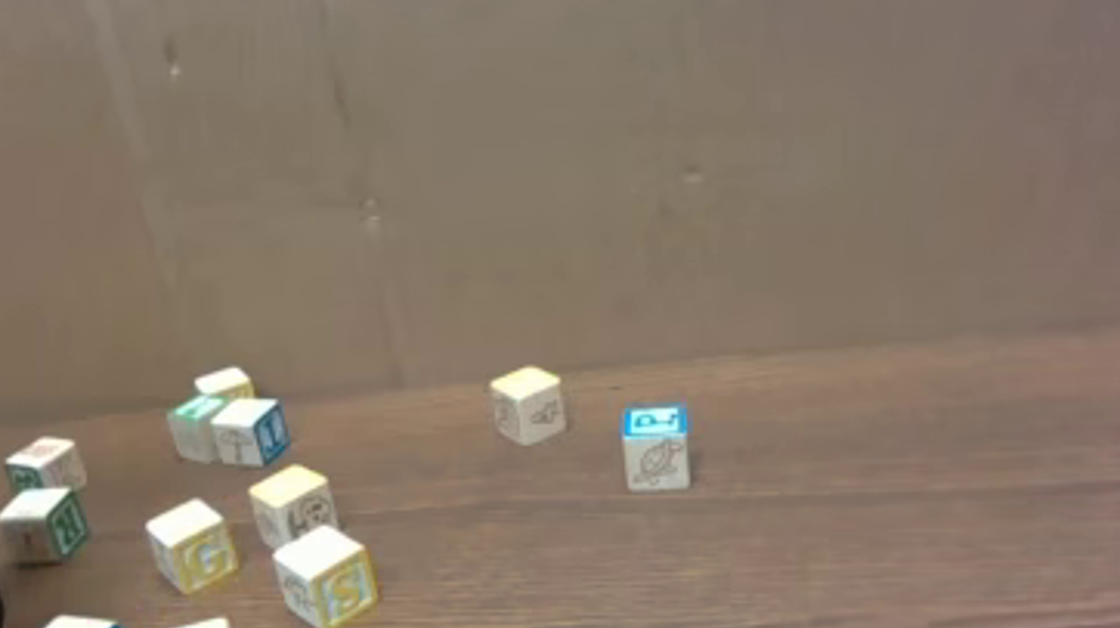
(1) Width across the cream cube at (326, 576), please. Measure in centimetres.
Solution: 4.1 centimetres.
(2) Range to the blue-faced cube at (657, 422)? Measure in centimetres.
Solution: 48.3 centimetres.
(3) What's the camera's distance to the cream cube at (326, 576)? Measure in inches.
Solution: 16.7 inches.
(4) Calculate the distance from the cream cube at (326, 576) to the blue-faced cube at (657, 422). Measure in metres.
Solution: 0.176 metres.
